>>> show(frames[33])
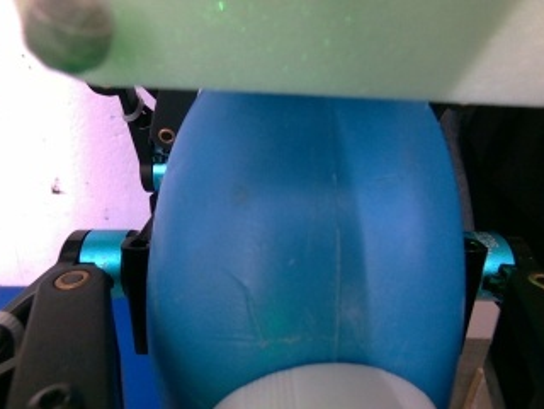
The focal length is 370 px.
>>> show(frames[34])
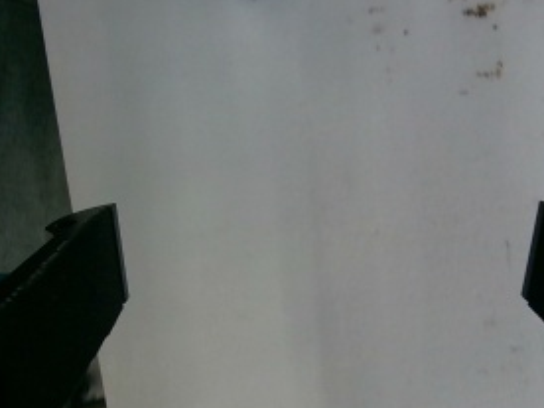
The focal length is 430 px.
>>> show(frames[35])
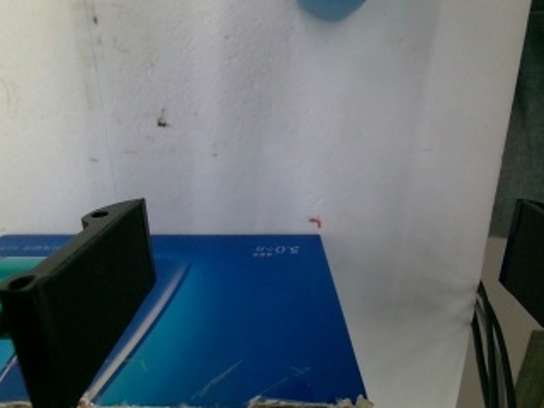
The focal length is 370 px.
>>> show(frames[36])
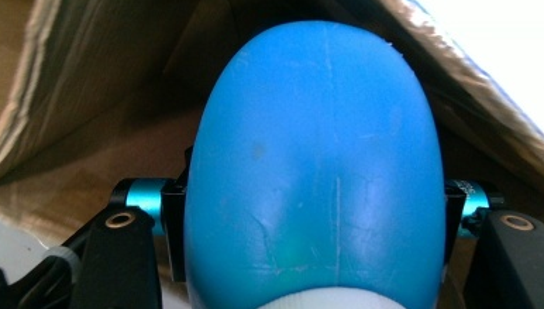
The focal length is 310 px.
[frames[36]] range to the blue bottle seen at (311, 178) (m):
0.063
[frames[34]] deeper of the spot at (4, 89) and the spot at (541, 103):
spot at (4, 89)
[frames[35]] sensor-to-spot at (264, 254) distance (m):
0.260
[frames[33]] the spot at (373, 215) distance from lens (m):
0.062
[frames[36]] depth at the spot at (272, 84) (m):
0.070
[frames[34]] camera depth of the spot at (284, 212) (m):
0.237
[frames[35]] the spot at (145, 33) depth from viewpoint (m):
0.248
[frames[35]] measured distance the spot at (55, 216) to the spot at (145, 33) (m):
0.152
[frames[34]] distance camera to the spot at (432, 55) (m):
0.225
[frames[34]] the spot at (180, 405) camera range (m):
0.250
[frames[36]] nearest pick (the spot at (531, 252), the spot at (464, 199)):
spot at (531, 252)
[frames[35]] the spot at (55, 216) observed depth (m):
0.287
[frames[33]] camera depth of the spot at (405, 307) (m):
0.062
